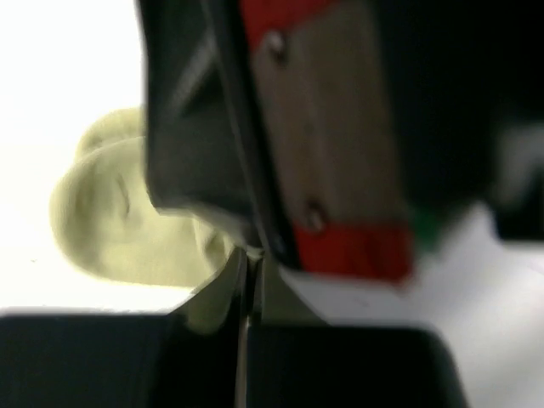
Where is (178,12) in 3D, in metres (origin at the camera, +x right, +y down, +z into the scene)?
(-0.017, -0.035, 0.060)

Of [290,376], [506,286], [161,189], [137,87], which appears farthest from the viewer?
[137,87]

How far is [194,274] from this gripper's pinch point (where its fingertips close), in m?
0.04

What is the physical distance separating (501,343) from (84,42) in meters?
0.26

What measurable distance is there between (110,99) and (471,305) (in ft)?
0.68

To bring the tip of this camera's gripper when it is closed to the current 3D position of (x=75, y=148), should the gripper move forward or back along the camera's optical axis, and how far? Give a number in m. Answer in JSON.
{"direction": "forward", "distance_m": 0.022}

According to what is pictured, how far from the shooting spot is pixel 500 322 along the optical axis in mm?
152

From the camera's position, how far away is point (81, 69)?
177mm

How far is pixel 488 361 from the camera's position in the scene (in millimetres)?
151

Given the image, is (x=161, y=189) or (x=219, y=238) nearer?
(x=161, y=189)

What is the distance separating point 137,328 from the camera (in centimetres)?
3.2

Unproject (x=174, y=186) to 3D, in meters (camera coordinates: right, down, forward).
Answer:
(-0.024, -0.005, 0.083)

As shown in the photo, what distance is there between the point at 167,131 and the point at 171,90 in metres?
0.01

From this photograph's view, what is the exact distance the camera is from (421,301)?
0.15 meters

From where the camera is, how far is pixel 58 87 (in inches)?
6.97

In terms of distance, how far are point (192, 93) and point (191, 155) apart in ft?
0.04

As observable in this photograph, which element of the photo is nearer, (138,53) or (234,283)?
(234,283)

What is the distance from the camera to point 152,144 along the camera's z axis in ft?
0.28

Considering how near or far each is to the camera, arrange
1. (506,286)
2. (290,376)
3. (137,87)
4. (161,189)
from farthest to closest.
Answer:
(137,87) → (506,286) → (161,189) → (290,376)

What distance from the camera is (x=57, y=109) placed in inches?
6.94

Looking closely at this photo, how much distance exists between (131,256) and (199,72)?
0.403 ft

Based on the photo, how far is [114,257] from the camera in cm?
16.0

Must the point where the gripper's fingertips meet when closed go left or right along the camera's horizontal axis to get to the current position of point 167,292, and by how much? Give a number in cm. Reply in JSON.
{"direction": "left", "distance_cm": 4.4}

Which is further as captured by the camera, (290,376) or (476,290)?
(476,290)

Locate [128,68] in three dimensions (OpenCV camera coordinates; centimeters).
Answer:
(-7.5, -7.3, 17.5)

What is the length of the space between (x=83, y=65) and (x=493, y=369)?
0.832ft

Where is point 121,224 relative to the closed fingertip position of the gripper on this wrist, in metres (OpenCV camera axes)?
(-0.066, -0.009, 0.011)
